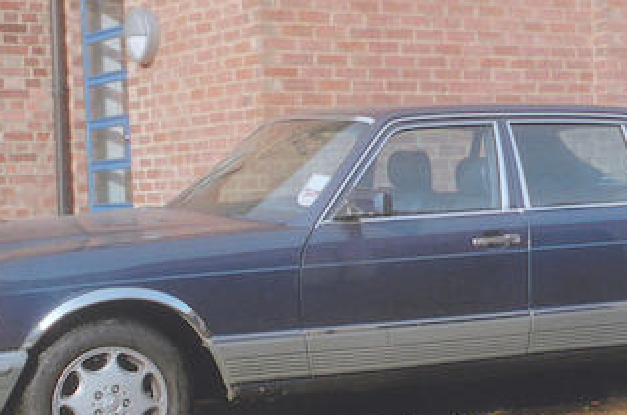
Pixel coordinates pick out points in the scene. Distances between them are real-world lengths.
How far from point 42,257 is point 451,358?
1.91 metres

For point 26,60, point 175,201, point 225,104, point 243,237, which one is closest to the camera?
point 243,237

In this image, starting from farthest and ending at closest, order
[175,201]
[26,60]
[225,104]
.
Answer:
[26,60]
[225,104]
[175,201]

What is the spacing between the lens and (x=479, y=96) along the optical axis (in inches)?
402

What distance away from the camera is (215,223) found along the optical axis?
6209 mm

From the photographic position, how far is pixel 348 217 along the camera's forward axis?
6069 mm

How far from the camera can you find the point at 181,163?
10297 millimetres

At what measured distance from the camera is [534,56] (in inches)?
413

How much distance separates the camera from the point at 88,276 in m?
5.57

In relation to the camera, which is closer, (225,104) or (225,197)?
(225,197)

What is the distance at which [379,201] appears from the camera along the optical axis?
19.7ft

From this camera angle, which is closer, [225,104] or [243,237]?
[243,237]

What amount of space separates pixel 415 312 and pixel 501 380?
6.28 feet

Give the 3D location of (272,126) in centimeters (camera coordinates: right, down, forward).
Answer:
(-21, -43, 712)

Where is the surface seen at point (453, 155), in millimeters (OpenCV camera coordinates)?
(674, -249, 6514)

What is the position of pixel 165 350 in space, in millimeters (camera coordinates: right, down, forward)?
(-615, 596, 5706)

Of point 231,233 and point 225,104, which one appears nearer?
point 231,233

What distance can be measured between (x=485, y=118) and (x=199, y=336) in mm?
1822

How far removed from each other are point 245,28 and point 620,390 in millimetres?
3765

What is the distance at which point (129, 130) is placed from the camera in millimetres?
10955

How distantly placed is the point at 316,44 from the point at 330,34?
14cm

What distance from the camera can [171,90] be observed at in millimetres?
10383

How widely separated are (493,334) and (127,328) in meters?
1.72
